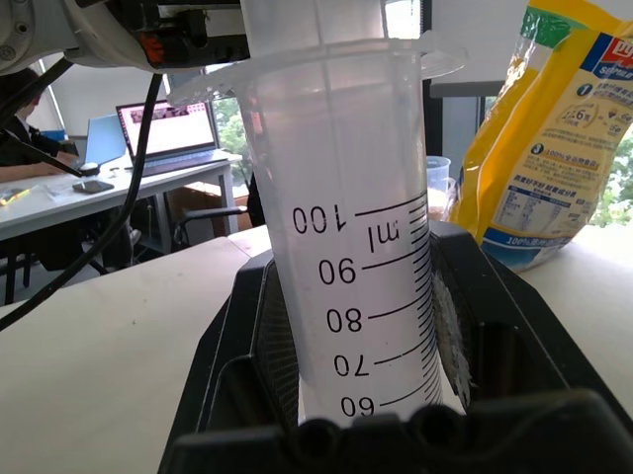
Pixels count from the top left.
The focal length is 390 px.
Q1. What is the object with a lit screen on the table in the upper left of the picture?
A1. It is an open laptop computer.

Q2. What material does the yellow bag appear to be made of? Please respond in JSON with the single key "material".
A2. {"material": "plastic film"}

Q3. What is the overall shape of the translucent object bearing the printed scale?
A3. Roughly cylindrical

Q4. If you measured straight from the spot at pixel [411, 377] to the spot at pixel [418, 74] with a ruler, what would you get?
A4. About 6.1cm.

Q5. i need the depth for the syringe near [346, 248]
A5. About 7.1cm.

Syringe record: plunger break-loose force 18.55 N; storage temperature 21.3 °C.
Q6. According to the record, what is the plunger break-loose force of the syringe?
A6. 18.55 N

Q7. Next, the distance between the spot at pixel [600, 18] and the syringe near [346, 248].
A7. About 34.2cm.

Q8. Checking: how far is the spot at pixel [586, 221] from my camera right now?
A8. About 38.2cm.

